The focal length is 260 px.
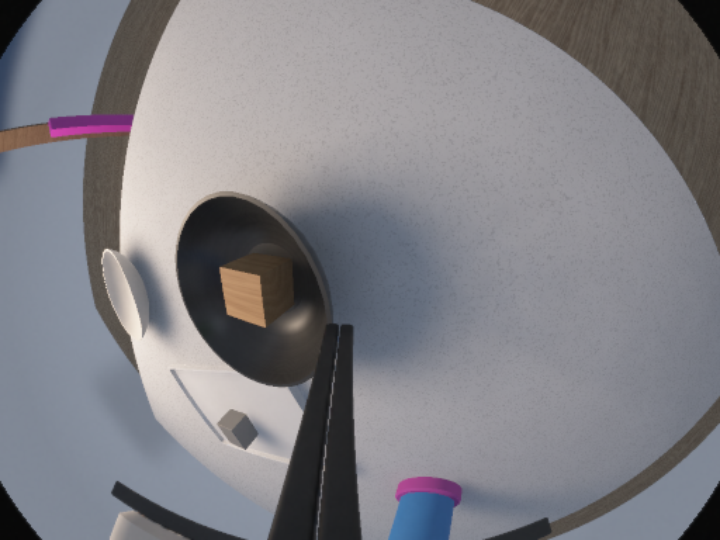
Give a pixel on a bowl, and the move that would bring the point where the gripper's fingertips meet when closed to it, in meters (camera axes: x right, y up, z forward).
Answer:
[200, 284], offset (-0.135, 0.017, 0.073)

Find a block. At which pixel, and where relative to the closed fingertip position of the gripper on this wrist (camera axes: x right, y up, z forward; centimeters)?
[258,287], offset (-5.8, 1.9, 3.2)

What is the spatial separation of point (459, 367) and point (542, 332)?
7.1cm

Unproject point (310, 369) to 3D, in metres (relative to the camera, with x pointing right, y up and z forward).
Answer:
(-0.035, -0.070, 0.172)

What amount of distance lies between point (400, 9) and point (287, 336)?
0.274m

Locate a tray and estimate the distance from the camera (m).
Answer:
(246, 400), 0.297 m

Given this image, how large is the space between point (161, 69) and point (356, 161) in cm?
30.8

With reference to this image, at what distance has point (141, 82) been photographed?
49.63 inches

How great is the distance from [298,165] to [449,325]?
15.9 cm

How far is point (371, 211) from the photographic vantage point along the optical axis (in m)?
0.169

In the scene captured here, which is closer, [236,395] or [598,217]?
[598,217]

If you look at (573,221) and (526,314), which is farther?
(526,314)

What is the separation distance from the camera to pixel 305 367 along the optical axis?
0.179m

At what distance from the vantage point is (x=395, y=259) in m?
0.175

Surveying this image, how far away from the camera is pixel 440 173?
0.484ft

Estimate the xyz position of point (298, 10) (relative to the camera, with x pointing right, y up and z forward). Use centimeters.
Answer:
(-4.9, 21.0, 13.0)

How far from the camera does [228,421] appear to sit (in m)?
0.298

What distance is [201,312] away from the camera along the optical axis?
206 millimetres

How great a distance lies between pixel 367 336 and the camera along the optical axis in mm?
202

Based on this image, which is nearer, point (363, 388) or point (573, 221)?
point (573, 221)
